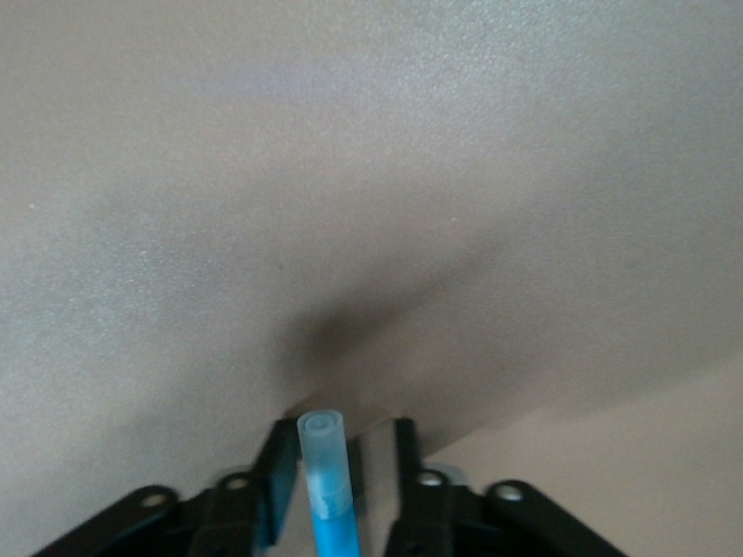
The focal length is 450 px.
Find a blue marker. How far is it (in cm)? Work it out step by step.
Pixel: (320, 428)
Opposite edges: (307, 487), (350, 482)
Span in pixels = sqrt((350 - 307)^2 + (487 - 482)^2) = 43 px
Actual span: about 1.4 cm
Depth = focal length * actual span / span in pixels = 450 * 1.4 / 43 = 14.7 cm
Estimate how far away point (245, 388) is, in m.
0.15
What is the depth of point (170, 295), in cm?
14.4
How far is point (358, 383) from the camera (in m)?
0.15
